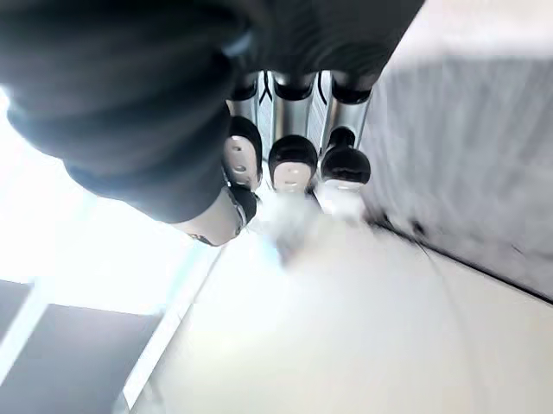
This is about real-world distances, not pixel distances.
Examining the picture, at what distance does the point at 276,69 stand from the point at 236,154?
0.127 feet

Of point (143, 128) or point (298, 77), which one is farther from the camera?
point (298, 77)

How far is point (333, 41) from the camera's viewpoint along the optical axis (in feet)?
0.22

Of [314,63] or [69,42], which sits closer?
[69,42]

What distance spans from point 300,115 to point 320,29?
57 millimetres

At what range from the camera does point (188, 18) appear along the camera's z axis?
0.05 meters

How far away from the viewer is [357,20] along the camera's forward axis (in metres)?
0.06

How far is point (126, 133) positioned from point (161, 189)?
16 mm

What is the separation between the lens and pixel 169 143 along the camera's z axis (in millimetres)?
58

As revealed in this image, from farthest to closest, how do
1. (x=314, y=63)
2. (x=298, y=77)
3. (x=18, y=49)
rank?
(x=298, y=77) > (x=314, y=63) > (x=18, y=49)

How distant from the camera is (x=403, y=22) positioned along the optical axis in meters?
0.07

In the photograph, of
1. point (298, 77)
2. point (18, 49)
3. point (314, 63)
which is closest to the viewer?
point (18, 49)

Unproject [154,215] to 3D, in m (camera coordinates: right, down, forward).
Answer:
(-0.033, 0.000, 0.075)

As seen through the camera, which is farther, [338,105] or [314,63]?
[338,105]

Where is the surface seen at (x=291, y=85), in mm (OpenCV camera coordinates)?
(9, -54, 107)

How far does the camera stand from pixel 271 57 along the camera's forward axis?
68mm

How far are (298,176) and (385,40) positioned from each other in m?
0.06

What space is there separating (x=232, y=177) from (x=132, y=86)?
6.7 centimetres

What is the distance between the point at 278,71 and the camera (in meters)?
0.07

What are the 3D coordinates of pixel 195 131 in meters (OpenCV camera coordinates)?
(-0.017, -0.020, 0.060)

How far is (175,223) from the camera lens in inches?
3.20

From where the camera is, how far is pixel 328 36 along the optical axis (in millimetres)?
65

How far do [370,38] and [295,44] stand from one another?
21mm
